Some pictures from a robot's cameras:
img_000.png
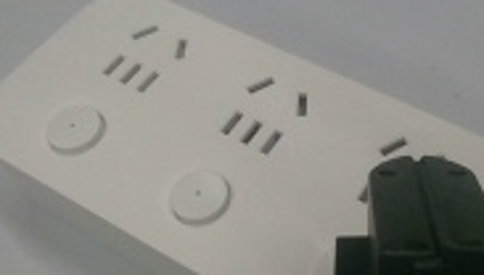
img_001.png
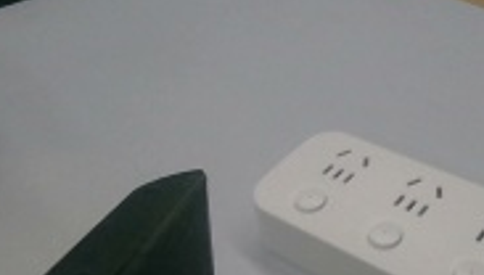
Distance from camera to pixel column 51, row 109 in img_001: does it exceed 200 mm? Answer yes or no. Yes
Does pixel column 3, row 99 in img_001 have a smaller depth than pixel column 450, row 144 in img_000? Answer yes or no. No
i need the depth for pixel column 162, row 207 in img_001 86 mm
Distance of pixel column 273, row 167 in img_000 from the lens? 148 mm
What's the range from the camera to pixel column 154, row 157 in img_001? 370 mm
